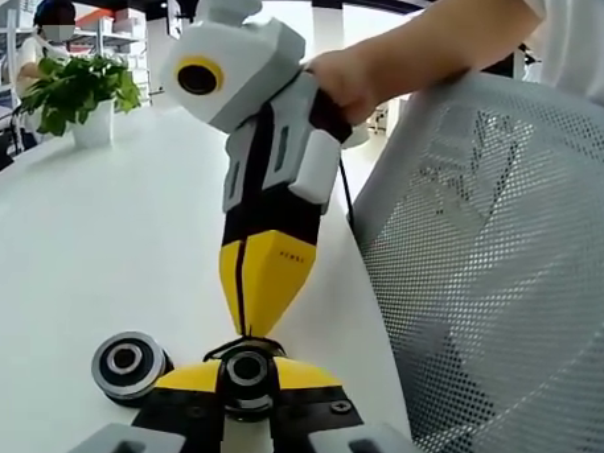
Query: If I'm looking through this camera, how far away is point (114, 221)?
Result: Close to 26.1 cm.
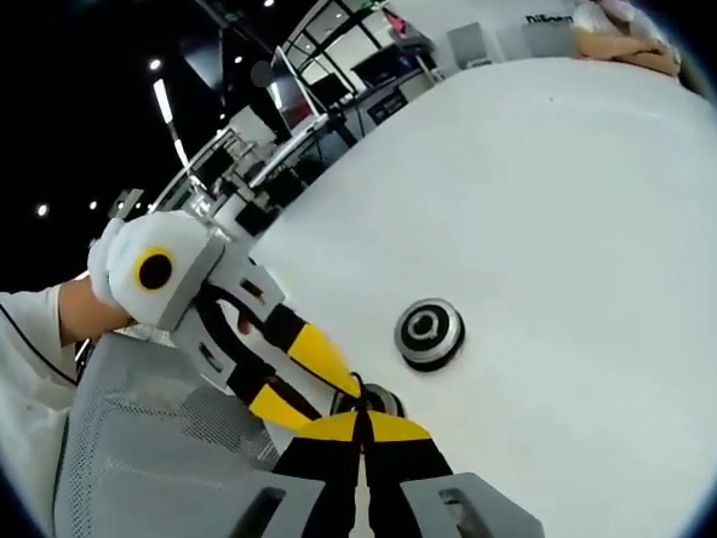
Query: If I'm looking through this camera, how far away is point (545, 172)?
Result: Close to 18.7 cm.
